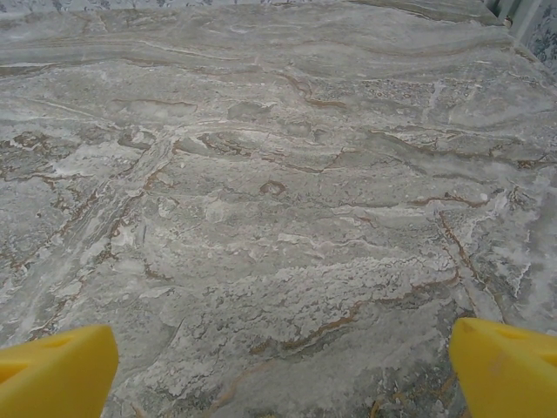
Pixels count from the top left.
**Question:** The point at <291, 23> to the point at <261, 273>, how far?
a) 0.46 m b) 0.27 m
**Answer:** b

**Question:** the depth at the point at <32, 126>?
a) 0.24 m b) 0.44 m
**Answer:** a

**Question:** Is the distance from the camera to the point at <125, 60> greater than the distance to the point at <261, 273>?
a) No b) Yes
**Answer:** b

